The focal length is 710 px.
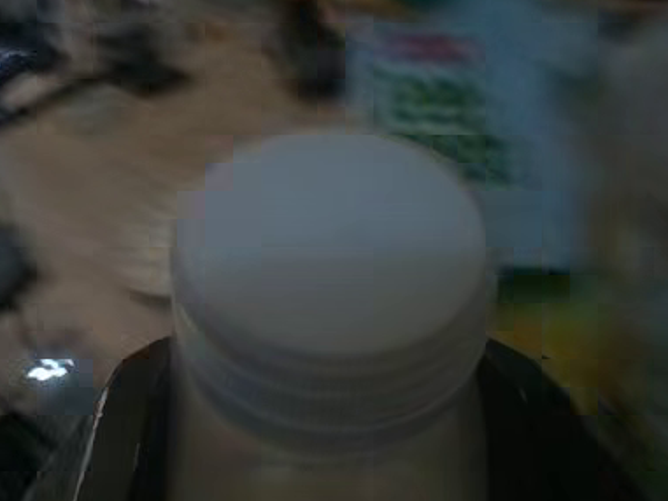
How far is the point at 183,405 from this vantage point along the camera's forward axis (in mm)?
83

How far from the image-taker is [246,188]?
84mm

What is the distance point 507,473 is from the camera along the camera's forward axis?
86 mm

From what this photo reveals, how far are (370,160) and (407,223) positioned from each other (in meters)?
0.01

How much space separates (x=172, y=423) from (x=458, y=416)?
34mm

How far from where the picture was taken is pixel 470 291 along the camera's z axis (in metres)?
0.07

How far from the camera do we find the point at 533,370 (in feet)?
0.30

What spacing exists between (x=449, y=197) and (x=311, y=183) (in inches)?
0.64

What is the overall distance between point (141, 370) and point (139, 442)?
0.042 ft

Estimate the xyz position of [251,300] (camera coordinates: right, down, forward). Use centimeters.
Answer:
(-0.8, 0.5, 7.2)

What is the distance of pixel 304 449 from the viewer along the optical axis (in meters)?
0.07

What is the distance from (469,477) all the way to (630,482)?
0.058 ft

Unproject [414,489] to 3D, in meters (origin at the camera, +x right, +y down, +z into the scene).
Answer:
(0.009, 0.027, 0.082)

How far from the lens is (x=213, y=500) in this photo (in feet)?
0.27

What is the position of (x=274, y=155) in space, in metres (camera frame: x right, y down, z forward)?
(-0.008, -0.012, 0.089)

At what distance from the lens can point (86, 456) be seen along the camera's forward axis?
0.247 feet

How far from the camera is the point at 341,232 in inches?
3.11
